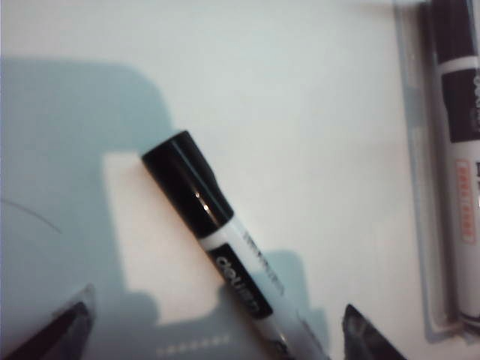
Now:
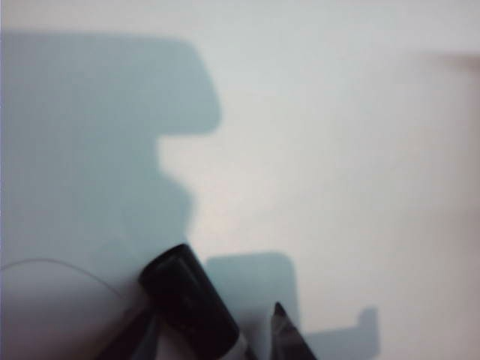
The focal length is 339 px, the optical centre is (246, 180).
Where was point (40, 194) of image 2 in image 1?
out of view
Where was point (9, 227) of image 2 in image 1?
out of view
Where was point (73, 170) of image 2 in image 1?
[25, 122]
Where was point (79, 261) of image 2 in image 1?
[34, 204]
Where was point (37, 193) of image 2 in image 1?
out of view
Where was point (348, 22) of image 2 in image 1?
out of view
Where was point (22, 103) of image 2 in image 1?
out of view
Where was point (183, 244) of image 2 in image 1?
moved
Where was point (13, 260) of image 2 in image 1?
out of view
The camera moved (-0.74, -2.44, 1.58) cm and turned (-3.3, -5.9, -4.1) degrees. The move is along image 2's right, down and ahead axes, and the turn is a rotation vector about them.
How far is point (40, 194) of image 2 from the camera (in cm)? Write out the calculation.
In image 1: out of view, so can't triangulate
Estimated depth ≈ 8.8 cm
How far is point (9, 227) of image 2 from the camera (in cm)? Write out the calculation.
In image 1: out of view, so can't triangulate
Estimated depth ≈ 8.7 cm
